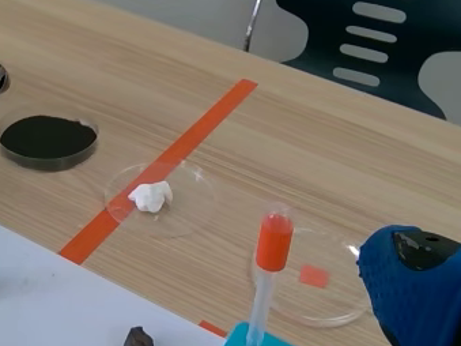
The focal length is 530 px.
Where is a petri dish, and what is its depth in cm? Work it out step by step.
Location: (189, 209)
Opposite edges: (105, 203), (215, 197)
Size in pixels = √((215 - 105)² + (203 - 197)²) = 110 px
Real size ≈ 9.1 cm
Distance from the camera = focal length · real size / size in pixels = 530 · 9.1 / 110 = 43.8 cm
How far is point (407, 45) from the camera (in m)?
1.152
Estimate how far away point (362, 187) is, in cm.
47.9
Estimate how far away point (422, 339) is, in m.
0.097
